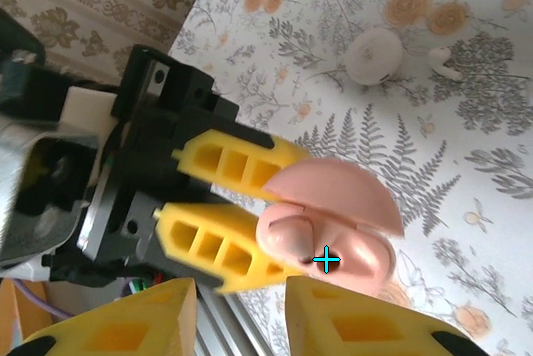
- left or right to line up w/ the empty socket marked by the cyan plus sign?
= right
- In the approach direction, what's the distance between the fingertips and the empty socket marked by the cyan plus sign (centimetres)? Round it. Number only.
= 3
